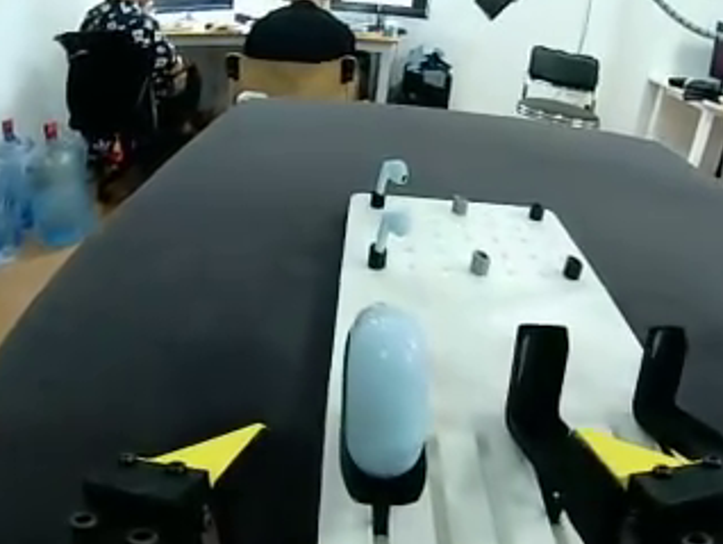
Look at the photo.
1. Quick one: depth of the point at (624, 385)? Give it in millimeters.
196 millimeters
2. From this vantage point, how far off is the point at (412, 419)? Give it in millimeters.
130 millimeters
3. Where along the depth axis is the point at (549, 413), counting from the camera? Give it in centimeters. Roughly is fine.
16 centimeters
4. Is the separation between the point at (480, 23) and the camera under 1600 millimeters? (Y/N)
N
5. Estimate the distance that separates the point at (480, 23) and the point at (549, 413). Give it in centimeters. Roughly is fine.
281 centimeters
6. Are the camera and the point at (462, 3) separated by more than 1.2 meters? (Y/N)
Y
